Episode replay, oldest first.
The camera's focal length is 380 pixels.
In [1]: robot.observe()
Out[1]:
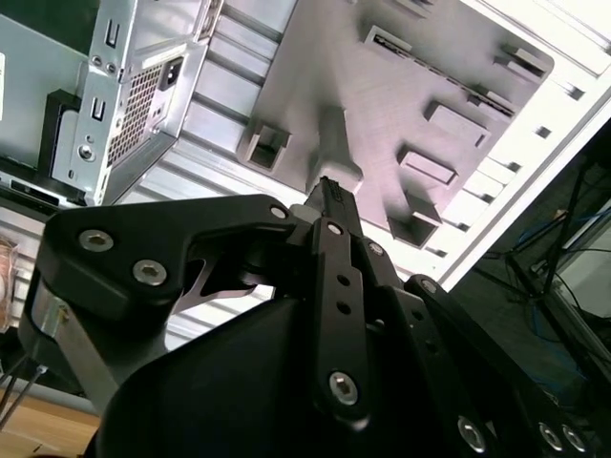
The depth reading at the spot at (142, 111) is 28 centimeters.
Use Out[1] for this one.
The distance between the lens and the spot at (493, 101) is 31 centimeters.
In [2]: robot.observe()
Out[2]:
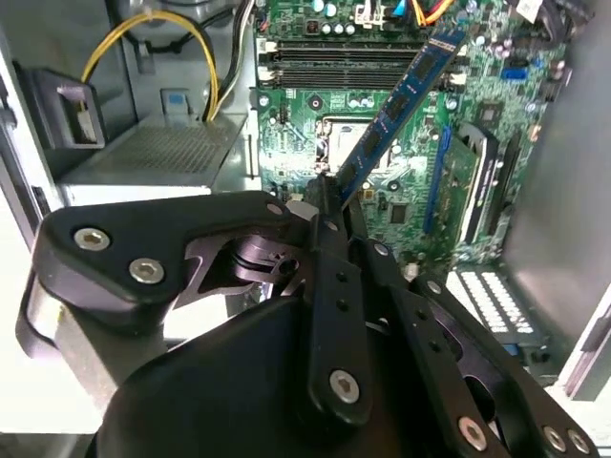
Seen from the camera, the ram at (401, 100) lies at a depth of 15 centimeters.
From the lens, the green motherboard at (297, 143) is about 33 centimeters away.
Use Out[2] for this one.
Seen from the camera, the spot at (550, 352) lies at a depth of 30 centimeters.
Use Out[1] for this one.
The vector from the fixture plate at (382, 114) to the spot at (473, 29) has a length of 10 centimeters.
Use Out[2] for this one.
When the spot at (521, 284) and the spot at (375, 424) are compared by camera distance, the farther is the spot at (521, 284).
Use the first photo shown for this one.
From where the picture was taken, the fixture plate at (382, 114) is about 34 centimeters away.
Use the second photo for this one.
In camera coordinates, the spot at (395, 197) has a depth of 36 centimeters.
